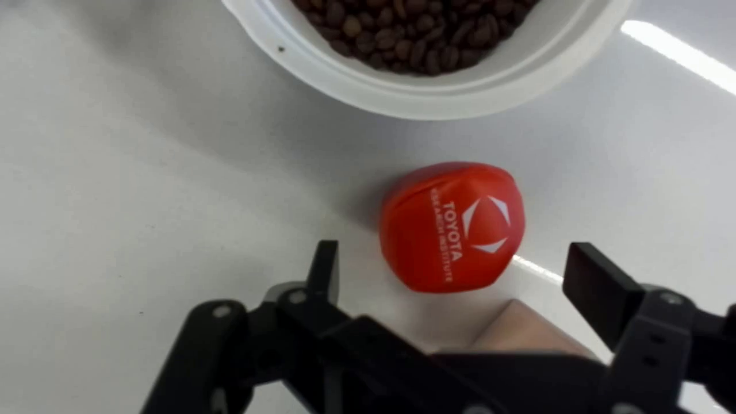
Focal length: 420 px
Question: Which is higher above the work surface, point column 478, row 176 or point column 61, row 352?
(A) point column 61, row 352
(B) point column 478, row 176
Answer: (B)

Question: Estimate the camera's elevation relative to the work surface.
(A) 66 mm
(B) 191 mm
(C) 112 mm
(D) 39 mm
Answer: (B)

